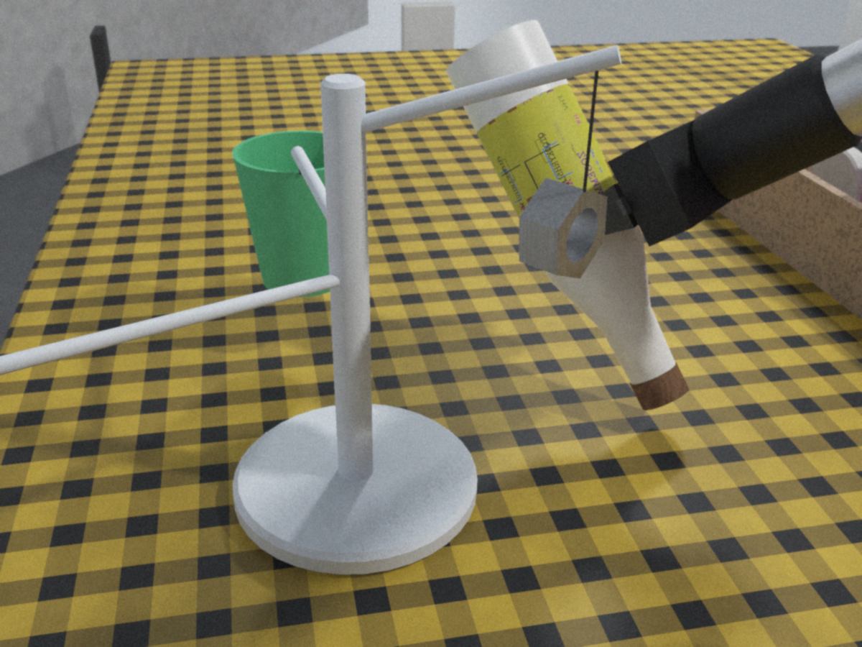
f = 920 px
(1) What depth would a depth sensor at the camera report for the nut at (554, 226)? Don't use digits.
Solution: three hundred eighty-six millimetres
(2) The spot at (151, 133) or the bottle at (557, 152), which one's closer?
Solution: the bottle at (557, 152)
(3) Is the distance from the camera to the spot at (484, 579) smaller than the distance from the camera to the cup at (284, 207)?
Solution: yes
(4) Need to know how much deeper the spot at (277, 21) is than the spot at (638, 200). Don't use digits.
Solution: four thousand three hundred seventy-one millimetres
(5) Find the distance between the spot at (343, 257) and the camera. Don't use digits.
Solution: four hundred twenty-one millimetres
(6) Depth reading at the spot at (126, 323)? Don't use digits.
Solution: six hundred fifty-six millimetres
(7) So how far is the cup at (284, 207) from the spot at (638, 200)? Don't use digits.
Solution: two hundred eleven millimetres
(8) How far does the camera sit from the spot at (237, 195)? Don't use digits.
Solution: eight hundred sixty-seven millimetres
